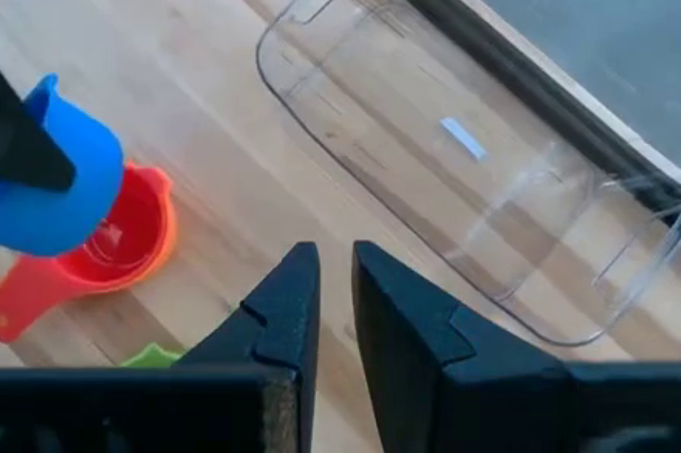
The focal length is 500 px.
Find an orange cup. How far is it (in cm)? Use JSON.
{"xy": [124, 251], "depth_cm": 35.6}
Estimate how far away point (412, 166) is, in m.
0.391
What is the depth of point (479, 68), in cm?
40.6
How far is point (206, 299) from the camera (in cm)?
37.0
